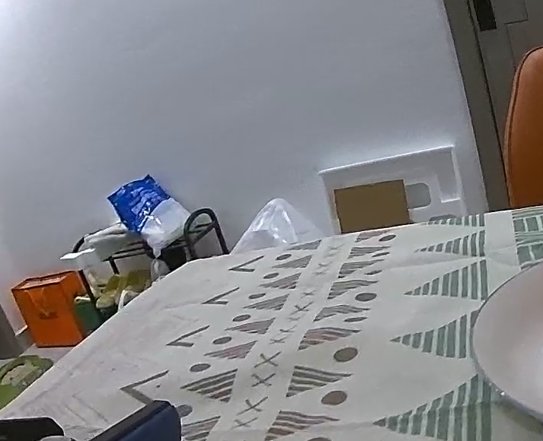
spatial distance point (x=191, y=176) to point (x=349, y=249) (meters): 1.62
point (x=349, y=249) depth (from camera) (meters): 0.63
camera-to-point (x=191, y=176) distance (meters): 2.19
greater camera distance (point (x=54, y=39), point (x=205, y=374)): point (x=54, y=39)
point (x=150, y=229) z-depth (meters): 2.07
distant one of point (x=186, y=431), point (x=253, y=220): point (x=253, y=220)
